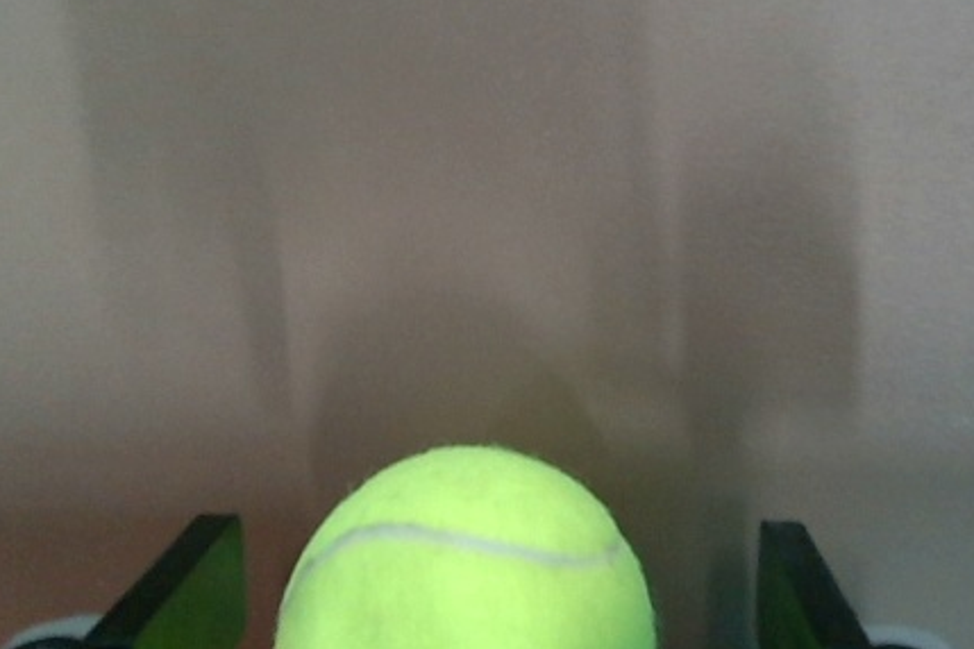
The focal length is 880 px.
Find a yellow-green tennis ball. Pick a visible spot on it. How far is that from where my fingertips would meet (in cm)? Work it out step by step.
Where the fingertips would meet: pixel (508, 541), depth ≈ 16.4 cm
Yellow-green tennis ball: pixel (466, 620), depth ≈ 12.9 cm
Forward = object depth − fingertip depth = 12.9 − 16.4 = -3.5 cm
Right of the fingertips ≈ -0.4 cm
Down from the fingertips ≈ -0.1 cm
Total distance = √(forward² + right² + down²) = √((-3.5)² + (-0.4)² + (-0.1)²) = 3.5 cm
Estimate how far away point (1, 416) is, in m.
0.197
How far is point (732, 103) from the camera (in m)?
0.160
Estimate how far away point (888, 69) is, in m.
0.154
